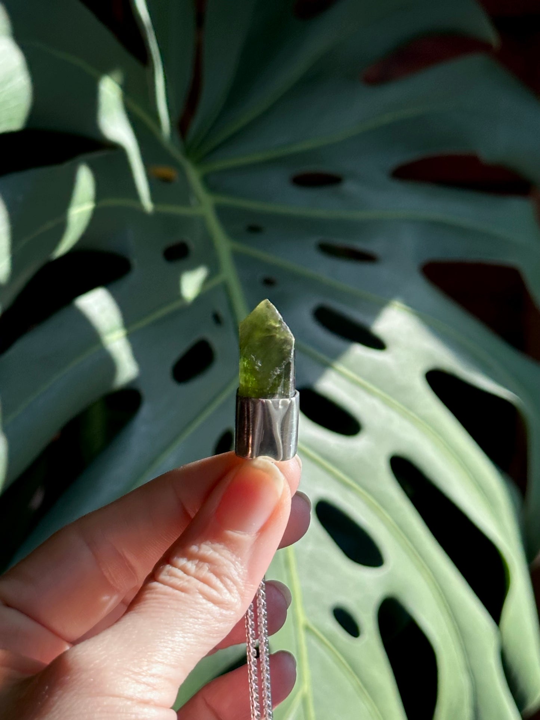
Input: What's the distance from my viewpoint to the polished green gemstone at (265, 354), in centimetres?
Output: 20.8 centimetres.
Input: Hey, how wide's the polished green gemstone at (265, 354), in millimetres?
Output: 12 millimetres.
